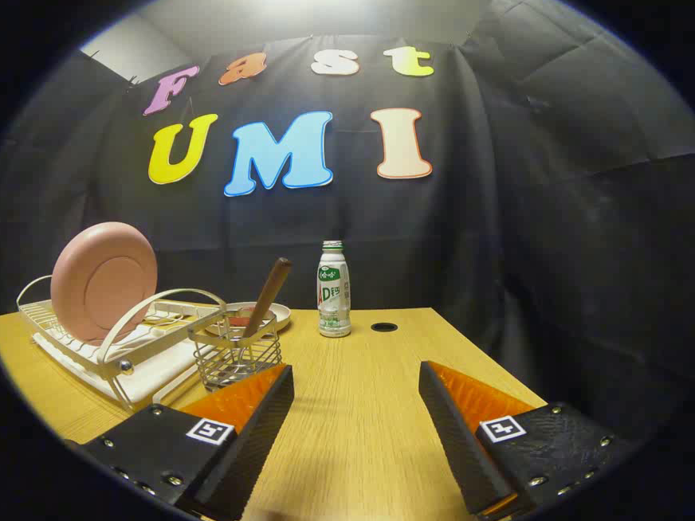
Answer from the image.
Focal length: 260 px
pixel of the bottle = (334, 290)
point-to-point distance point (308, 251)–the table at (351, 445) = 23.7 in
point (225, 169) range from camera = 29.1 in
